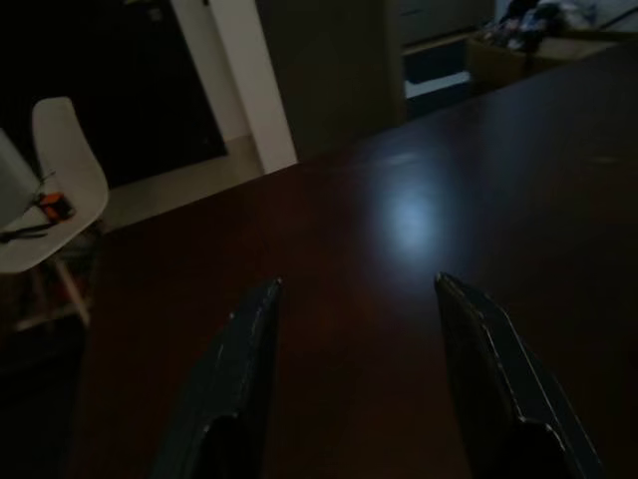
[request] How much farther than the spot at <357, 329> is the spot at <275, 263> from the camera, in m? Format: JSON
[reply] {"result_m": 0.08}
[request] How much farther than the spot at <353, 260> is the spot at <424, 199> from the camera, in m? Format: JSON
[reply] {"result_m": 0.06}
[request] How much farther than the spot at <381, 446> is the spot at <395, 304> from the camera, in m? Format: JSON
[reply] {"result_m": 0.08}
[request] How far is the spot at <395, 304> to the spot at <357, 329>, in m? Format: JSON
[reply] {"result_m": 0.03}
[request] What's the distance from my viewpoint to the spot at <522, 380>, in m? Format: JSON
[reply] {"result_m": 0.07}
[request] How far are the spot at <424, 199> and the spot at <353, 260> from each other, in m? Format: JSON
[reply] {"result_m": 0.11}
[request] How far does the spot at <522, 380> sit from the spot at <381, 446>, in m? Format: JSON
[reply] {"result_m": 0.16}
